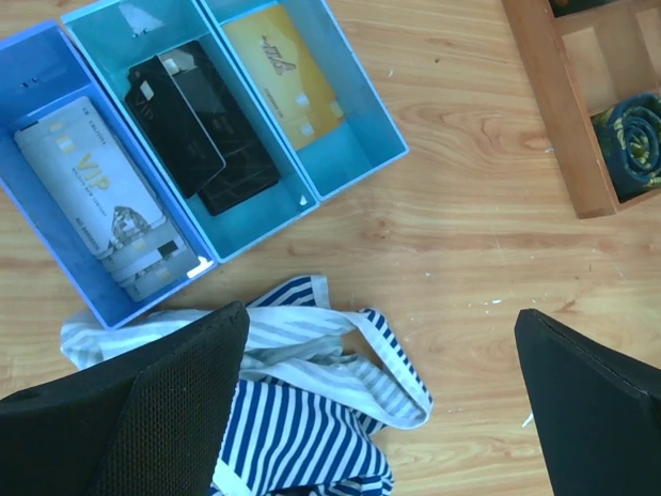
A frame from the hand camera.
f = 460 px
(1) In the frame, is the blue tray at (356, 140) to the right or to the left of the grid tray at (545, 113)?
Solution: left
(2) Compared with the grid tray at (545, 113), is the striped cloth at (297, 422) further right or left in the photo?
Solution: left
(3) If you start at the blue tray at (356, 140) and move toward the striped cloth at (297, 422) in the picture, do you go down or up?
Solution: down
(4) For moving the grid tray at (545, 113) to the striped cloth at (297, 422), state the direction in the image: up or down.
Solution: down
